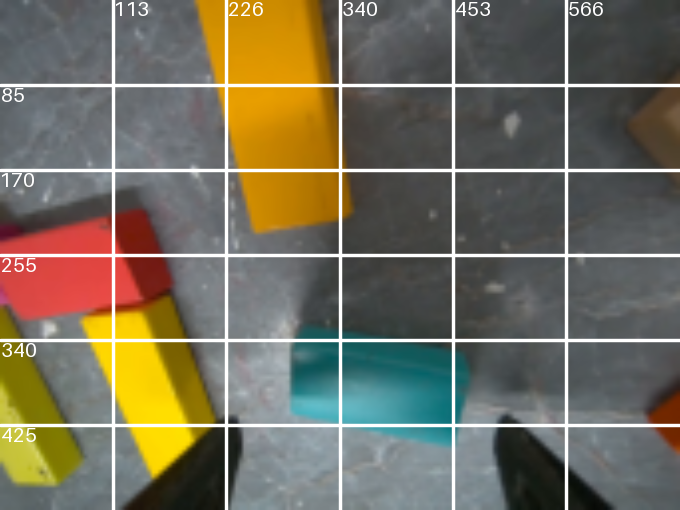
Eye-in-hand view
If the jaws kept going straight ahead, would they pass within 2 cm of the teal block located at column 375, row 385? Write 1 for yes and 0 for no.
1
